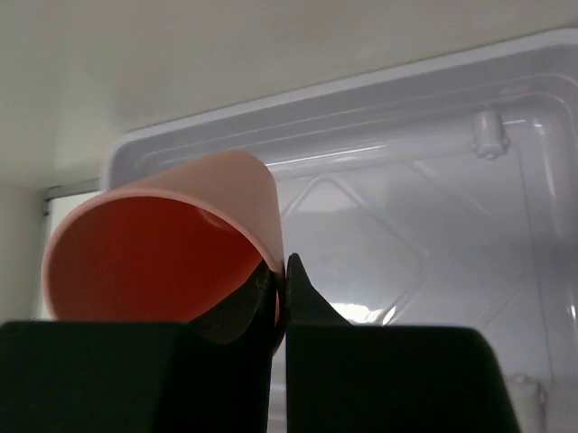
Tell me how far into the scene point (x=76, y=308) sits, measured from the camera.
Looks like 136mm.
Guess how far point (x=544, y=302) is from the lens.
About 362mm.
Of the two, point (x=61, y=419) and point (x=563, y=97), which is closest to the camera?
Point (x=61, y=419) is closer.
